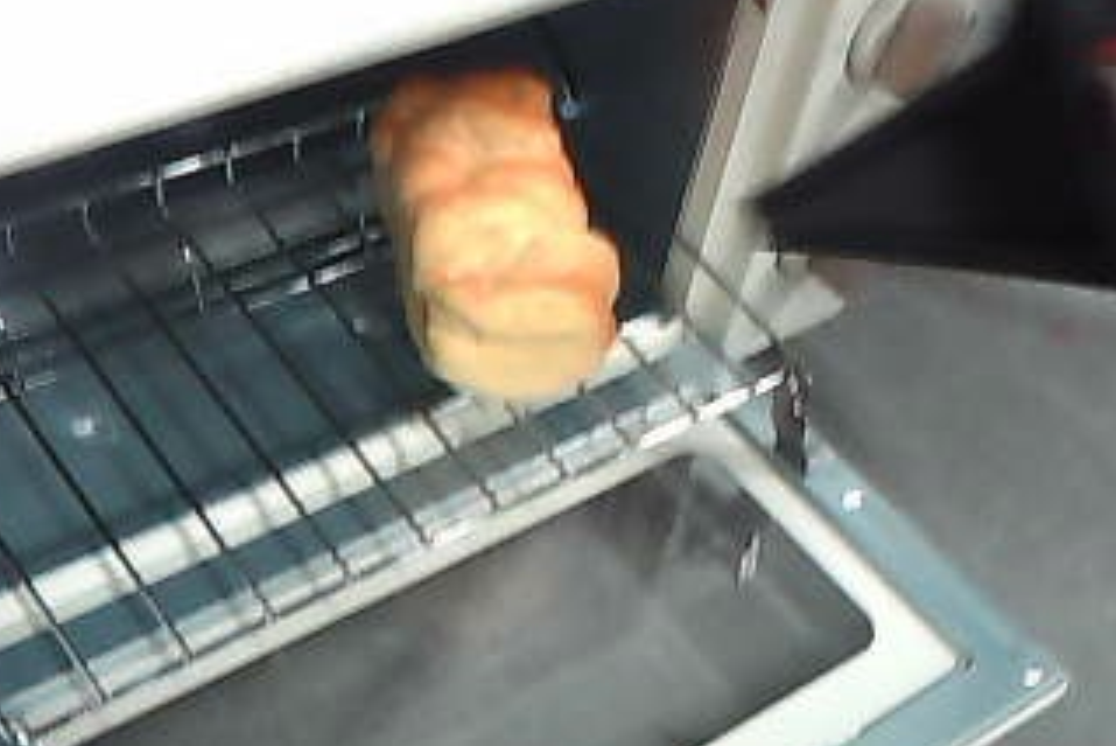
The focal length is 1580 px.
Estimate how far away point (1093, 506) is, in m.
0.560
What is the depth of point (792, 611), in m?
0.514
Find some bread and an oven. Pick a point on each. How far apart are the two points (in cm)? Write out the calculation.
Bread: pixel (509, 271), depth ≈ 41.7 cm
Oven: pixel (250, 649), depth ≈ 43.4 cm
Difference across the image ≈ 12.3 cm
Depth difference = 43.4 − 41.7 = 1.7 cm
Distance = √(difference across the image² + depth difference²) = √(12.3² + 1.7²) = 12.4 cm
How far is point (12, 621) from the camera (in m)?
0.412
